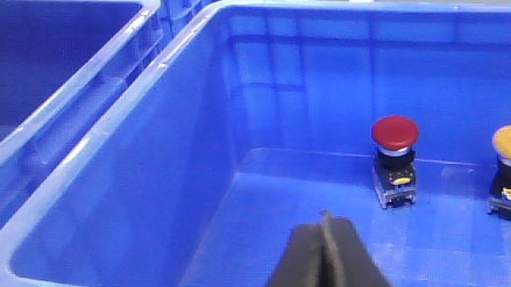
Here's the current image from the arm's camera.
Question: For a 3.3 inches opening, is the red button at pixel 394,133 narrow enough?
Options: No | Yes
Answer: Yes

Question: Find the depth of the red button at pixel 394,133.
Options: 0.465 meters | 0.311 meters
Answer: 0.465 meters

